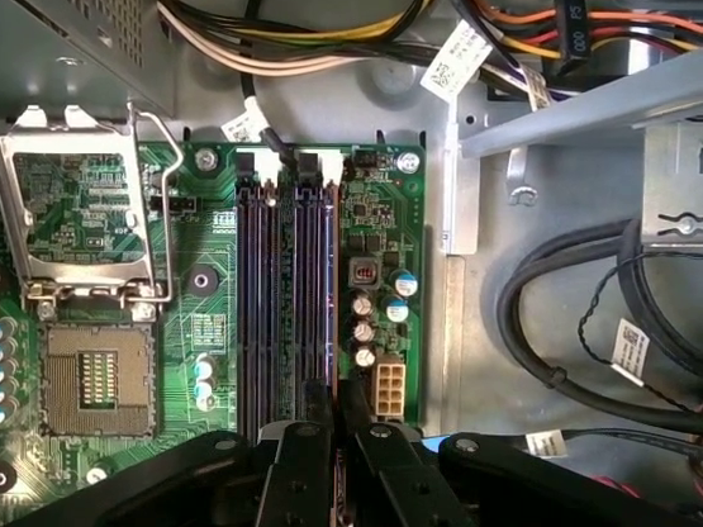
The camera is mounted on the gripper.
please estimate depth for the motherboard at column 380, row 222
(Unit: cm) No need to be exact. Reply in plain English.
The distance from the camera to the motherboard at column 380, row 222 is 18 cm.

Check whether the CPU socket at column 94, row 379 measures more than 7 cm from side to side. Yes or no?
no

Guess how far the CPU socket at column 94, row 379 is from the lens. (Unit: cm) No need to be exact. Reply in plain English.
The camera is separated from the CPU socket at column 94, row 379 by 18 cm.

